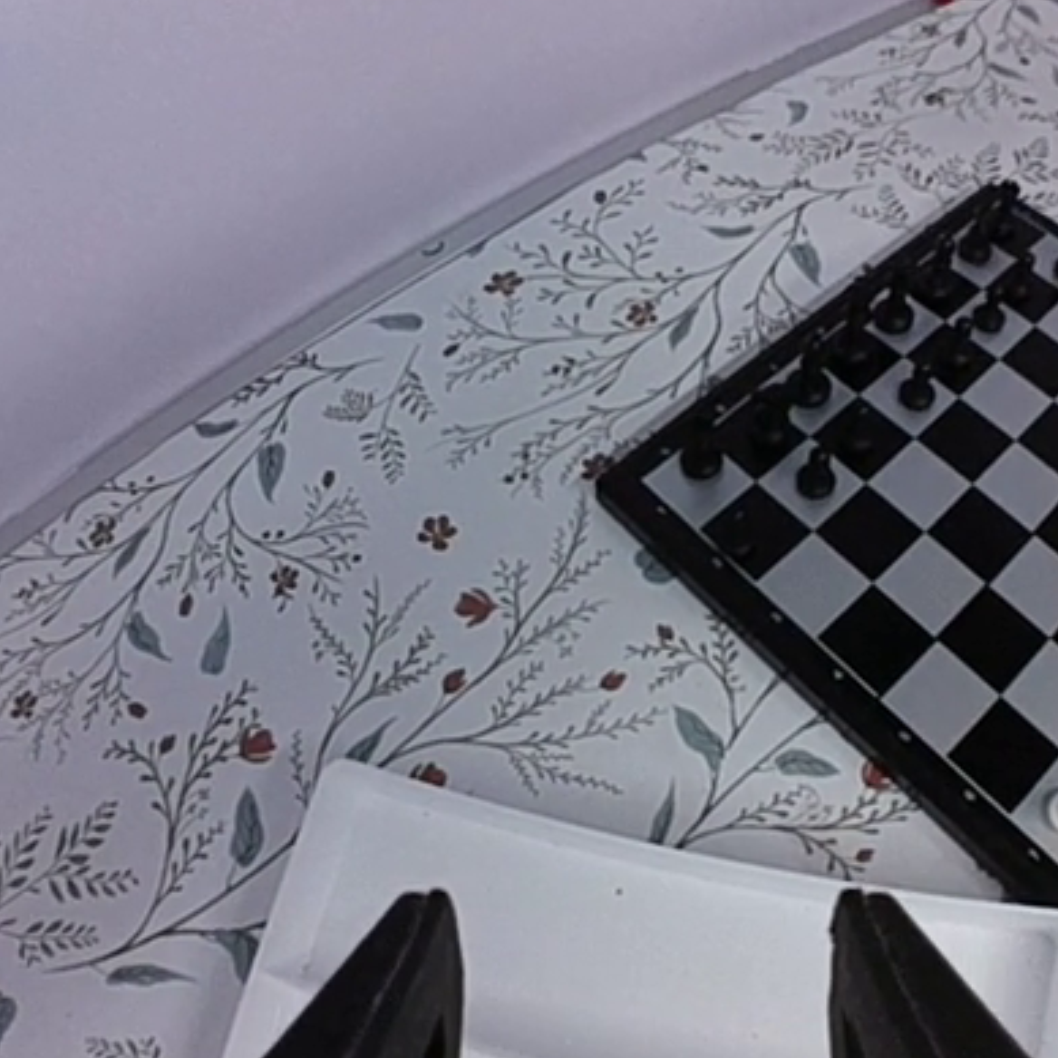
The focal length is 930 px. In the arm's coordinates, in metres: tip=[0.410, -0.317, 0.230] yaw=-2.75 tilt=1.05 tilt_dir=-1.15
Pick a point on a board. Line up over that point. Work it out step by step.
Board: at (1018, 561)
Going straight down, the gripper lands at: (687, 998)
Gap right in the image ≈ 0.133 m
Gap up in the image ≈ 0.152 m
Image right, in the arm's axes = (cos(yaw), sin(yaw)) = (cos(-2.75), sin(-2.75)) = (-0.924, -0.382)
Image up, in the arm's axes = (-sin(yaw), cos(yaw)) = (0.382, -0.924)
Move = gap right × image right + gap up × image up = 0.133 × (-0.924, -0.382) + 0.152 × (0.382, -0.924) = (-0.065, -0.191) m
Goal = tip + move = (0.410, -0.317) + (-0.065, -0.191) = (0.345, -0.508) m
Distance to move = √((-0.065)² + (-0.191)²) = 0.202 m
Lined up already (within 0.02 m)? 0.202 ≥ 0.02, so no
